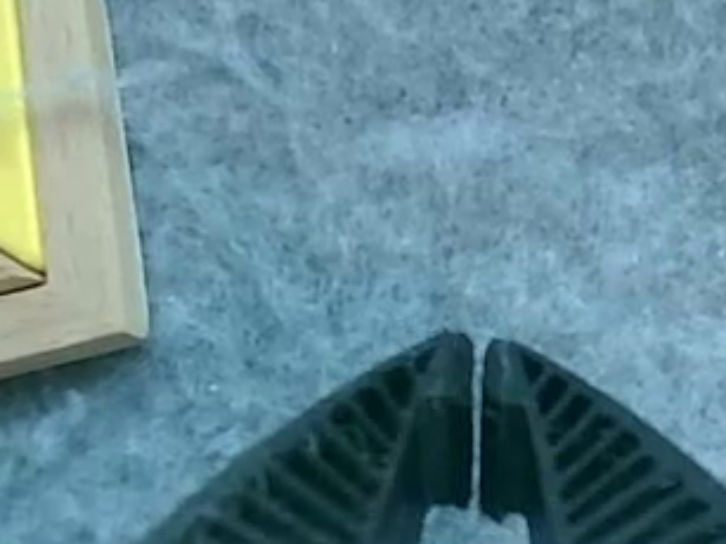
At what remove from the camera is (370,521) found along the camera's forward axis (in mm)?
100

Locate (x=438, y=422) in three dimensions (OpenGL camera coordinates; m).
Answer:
(0.008, -0.016, -0.117)

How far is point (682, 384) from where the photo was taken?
142mm

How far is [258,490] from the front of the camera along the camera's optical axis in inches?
4.09

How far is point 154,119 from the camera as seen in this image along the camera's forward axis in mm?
166

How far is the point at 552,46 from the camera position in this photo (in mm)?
154

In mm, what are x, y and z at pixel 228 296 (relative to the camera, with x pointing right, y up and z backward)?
(-19, -3, -158)

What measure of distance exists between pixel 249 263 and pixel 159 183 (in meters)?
0.019

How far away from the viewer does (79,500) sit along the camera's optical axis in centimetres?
15.7

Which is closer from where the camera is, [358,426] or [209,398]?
[358,426]

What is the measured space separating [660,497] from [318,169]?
78 millimetres

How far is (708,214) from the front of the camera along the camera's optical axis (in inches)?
5.71

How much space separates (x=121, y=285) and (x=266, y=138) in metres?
0.029

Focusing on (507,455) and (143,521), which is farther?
(143,521)

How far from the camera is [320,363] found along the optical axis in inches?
6.05

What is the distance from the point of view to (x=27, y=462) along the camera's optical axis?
0.159m

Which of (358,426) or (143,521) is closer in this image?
(358,426)

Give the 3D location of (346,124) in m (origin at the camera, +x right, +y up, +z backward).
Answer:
(-0.003, 0.022, -0.159)

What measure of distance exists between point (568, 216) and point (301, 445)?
5.8 centimetres

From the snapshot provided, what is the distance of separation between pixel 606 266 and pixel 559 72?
0.030 metres
